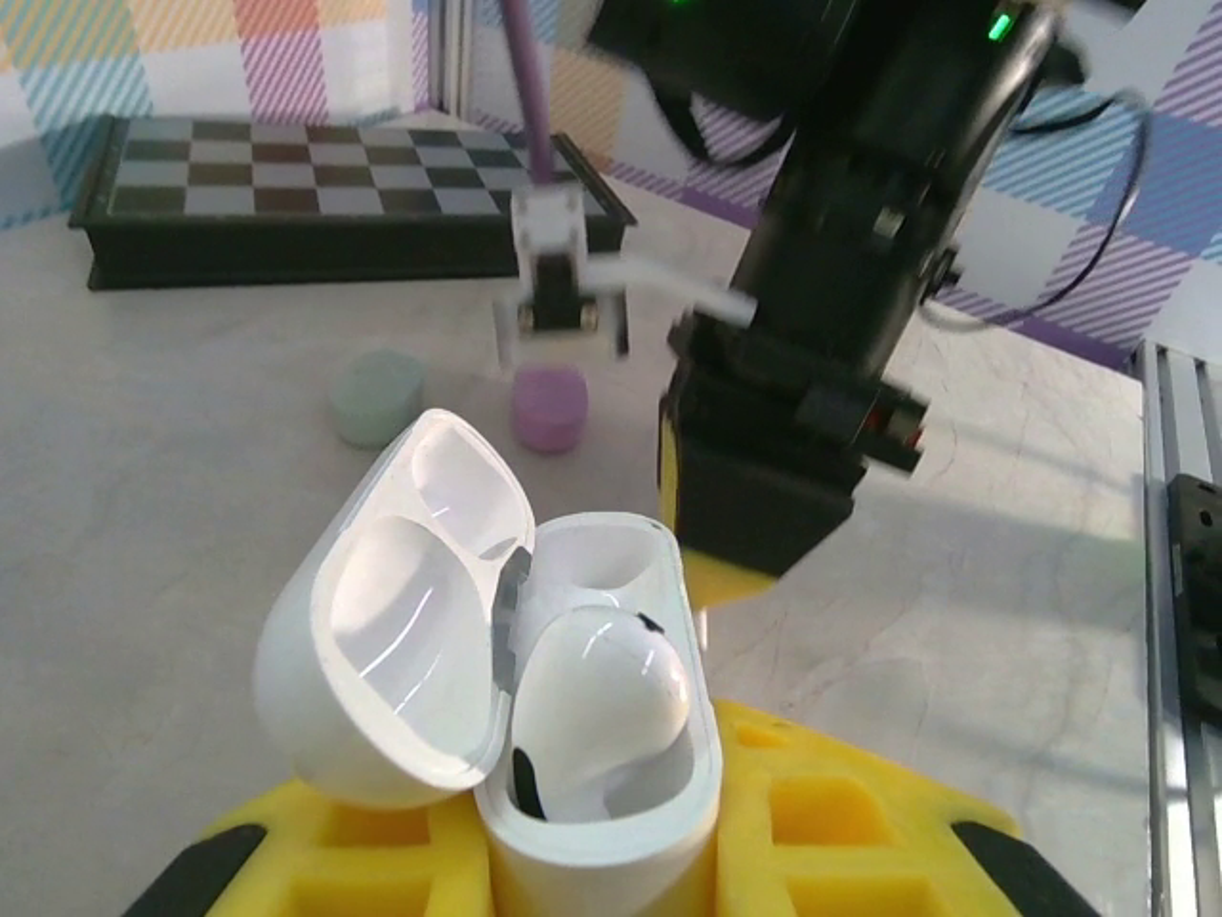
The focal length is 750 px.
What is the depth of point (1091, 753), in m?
0.32
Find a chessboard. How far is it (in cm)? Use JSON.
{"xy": [188, 201], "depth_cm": 46.7}
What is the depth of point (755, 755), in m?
0.07
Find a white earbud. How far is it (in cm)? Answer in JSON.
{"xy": [604, 692], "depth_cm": 5.9}
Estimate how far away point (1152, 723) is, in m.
0.33
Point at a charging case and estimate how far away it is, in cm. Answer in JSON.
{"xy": [405, 625], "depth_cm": 6.5}
